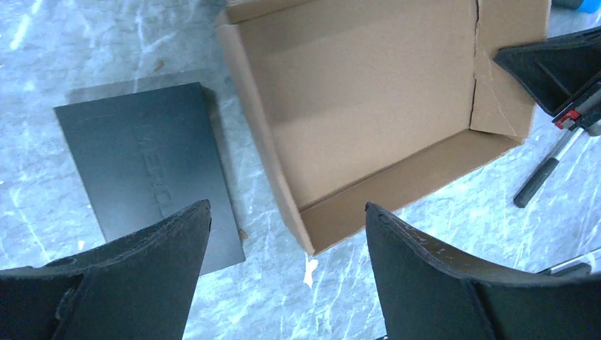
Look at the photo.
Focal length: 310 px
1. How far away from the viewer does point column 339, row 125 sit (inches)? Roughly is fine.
11 in from the camera.
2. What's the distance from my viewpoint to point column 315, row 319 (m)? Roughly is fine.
The depth is 0.35 m.
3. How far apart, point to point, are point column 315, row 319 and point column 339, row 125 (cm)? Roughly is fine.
approx 22 cm
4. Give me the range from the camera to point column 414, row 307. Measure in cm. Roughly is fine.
Around 9 cm.
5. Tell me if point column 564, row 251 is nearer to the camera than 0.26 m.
No.
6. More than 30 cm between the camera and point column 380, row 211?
No.
